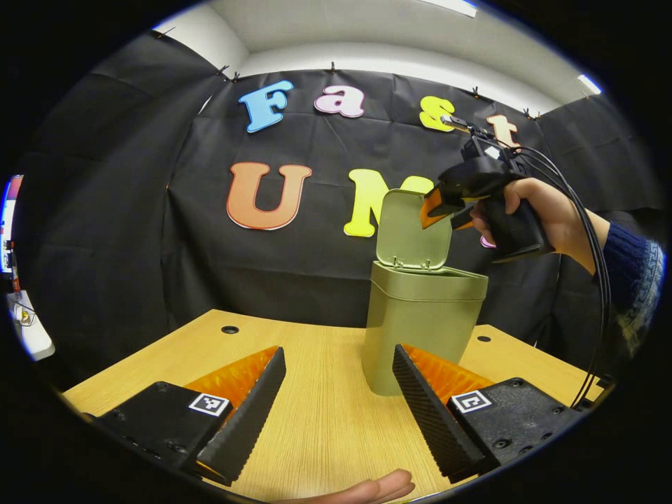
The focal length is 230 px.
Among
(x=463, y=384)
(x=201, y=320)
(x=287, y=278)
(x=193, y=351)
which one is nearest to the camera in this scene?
(x=463, y=384)

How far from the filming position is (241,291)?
709 mm

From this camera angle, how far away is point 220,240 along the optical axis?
2.307 ft

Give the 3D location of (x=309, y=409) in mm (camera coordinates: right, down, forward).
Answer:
(-45, 289, 277)

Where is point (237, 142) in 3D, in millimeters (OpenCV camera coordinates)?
(-394, -497, 733)

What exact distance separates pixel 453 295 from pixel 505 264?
68.2cm

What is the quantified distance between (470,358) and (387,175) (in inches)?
30.15

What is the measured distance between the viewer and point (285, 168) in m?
0.761

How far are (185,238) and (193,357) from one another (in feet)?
1.700

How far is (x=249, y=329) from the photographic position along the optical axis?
1.865 ft

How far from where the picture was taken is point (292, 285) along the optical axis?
2.410 feet

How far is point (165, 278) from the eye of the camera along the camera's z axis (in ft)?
2.171

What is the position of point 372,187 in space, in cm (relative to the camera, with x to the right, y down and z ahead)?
(13.4, -27.8, 80.4)

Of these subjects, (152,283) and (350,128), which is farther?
(350,128)

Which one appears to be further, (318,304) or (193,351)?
(318,304)

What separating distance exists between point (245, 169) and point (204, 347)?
0.683 metres

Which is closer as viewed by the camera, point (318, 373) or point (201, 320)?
point (318, 373)

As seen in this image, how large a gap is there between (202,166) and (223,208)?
239 millimetres

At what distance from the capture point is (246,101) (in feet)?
2.404

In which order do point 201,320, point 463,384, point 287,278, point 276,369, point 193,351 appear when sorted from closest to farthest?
point 463,384 → point 276,369 → point 193,351 → point 201,320 → point 287,278

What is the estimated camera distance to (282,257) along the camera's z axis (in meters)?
0.736

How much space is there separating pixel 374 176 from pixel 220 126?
70.6 centimetres

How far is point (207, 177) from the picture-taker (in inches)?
27.83
